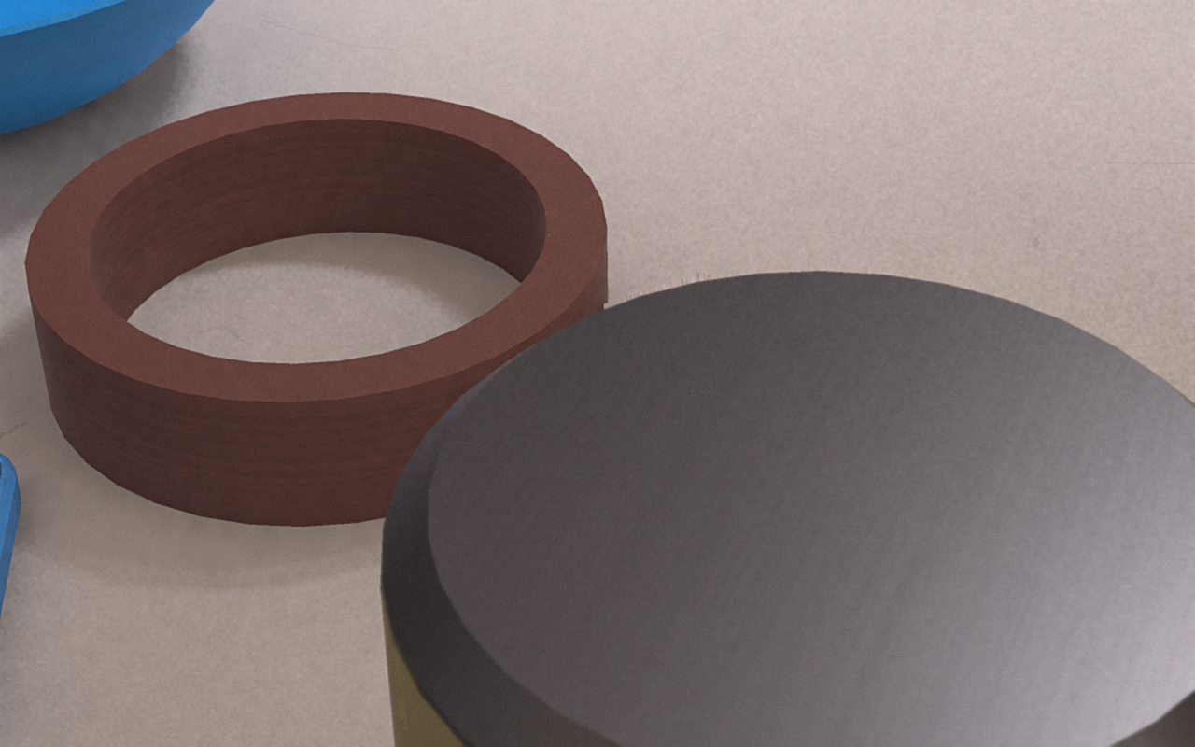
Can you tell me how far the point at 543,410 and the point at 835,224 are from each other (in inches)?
9.36

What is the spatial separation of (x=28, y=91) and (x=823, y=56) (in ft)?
0.535

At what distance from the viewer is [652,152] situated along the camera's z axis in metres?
0.446

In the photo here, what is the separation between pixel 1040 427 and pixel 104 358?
0.196 metres

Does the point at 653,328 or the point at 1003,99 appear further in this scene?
the point at 1003,99

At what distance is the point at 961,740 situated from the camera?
16.1 cm

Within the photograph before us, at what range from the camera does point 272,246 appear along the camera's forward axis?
420 mm

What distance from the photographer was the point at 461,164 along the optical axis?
0.407m

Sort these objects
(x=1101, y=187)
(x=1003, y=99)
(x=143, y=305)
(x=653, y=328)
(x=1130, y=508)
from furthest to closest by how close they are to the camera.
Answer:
1. (x=1003, y=99)
2. (x=1101, y=187)
3. (x=143, y=305)
4. (x=653, y=328)
5. (x=1130, y=508)

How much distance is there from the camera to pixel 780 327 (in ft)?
0.665

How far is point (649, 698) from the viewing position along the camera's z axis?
16.5cm

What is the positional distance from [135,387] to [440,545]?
0.582 feet

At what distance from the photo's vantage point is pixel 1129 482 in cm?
18.4

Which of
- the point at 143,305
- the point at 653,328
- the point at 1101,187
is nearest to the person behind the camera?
the point at 653,328

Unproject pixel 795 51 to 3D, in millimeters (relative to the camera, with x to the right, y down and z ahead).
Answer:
(42, -68, 480)

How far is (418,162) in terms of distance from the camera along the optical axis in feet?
1.352

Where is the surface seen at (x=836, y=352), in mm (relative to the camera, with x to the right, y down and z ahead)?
(21, -2, 199)

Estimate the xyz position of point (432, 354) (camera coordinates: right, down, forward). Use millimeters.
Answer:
(-25, -3, 350)

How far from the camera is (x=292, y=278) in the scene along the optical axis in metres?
0.411

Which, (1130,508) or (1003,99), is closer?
(1130,508)

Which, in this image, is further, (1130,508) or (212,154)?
(212,154)

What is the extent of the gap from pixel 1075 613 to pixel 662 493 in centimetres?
3.4

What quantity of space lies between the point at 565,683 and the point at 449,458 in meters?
0.029
